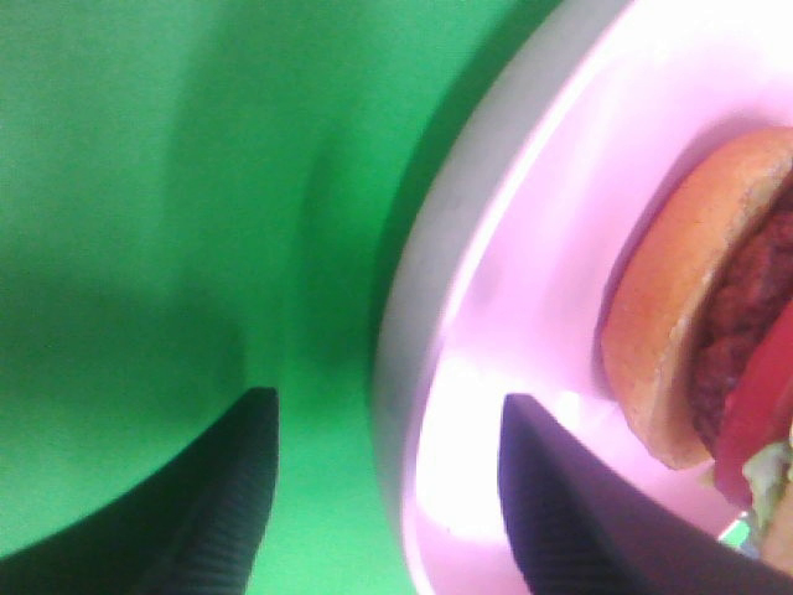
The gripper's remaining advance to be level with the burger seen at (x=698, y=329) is 0.033 meters.
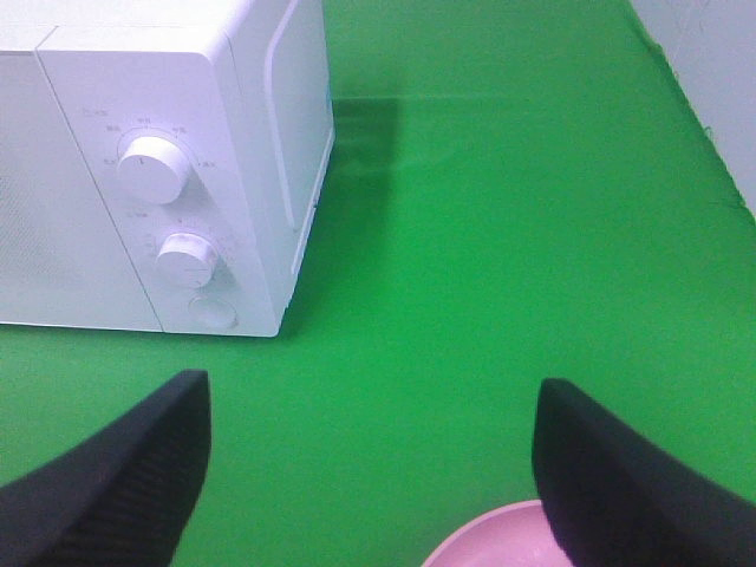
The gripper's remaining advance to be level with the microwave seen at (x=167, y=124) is 0.238 meters.
